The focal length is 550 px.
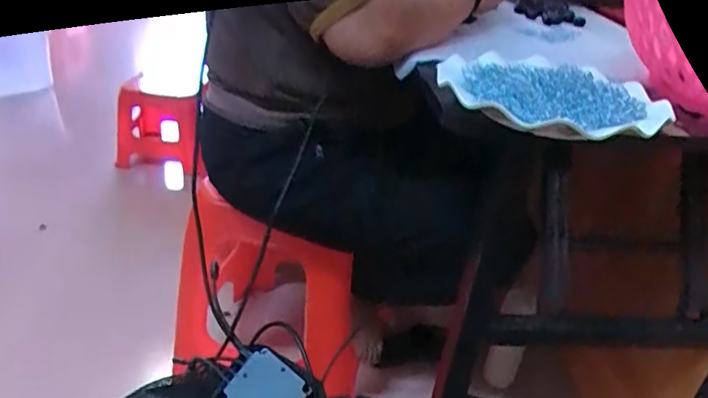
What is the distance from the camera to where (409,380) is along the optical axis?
1.118 metres

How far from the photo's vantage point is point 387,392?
111.1cm

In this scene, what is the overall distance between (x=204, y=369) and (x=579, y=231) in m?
0.463

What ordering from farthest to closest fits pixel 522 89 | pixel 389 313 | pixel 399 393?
pixel 399 393 > pixel 389 313 > pixel 522 89

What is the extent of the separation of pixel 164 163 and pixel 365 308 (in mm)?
1369

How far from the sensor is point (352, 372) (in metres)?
1.035

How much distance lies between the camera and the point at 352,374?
3.413 ft

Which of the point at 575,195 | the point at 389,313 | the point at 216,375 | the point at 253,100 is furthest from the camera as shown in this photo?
the point at 389,313

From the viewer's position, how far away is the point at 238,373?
0.629 meters

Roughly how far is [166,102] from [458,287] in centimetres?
136.1

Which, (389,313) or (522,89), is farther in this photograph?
(389,313)

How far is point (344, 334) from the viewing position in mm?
933

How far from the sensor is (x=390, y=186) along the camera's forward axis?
735 millimetres

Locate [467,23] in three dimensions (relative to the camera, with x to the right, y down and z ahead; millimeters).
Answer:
(137, -210, 660)

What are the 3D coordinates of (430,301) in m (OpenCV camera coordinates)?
(0.126, 0.169, 0.907)

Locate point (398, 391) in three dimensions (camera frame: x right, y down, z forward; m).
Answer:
(0.089, 0.389, 1.108)

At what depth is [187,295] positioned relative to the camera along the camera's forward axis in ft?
3.263

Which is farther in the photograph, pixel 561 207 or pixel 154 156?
pixel 154 156

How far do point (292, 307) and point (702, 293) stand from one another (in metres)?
1.025

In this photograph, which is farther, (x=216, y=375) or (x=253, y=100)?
(x=253, y=100)

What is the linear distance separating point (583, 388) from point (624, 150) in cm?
71.6

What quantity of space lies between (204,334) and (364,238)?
0.374m

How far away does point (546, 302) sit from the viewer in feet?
2.010
